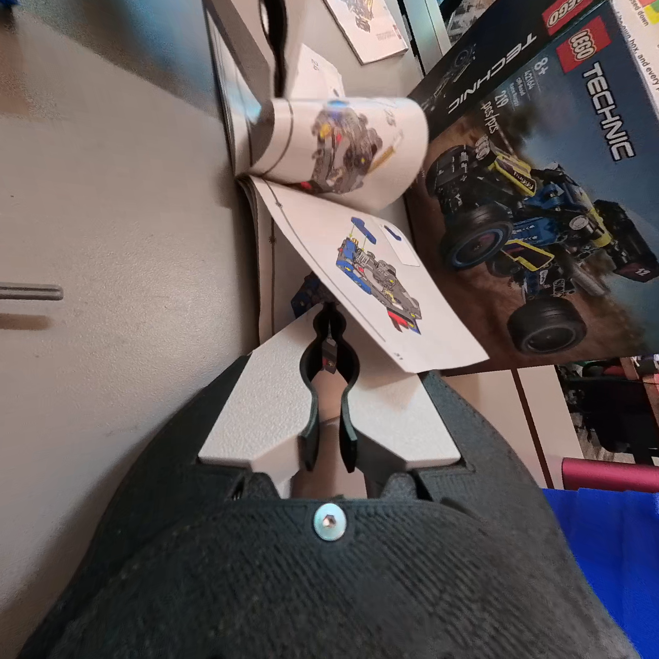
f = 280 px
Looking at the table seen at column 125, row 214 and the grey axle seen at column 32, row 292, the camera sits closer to the grey axle.
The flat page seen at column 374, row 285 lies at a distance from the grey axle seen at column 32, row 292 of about 11.2 cm.
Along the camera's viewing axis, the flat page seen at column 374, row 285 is 12.2 cm out.
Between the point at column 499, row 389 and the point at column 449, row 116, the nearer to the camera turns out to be the point at column 449, row 116.
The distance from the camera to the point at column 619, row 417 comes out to 125.6 cm.
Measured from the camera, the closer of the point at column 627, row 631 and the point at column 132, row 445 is the point at column 132, row 445.
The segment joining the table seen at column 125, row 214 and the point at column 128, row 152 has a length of 2.8 cm.
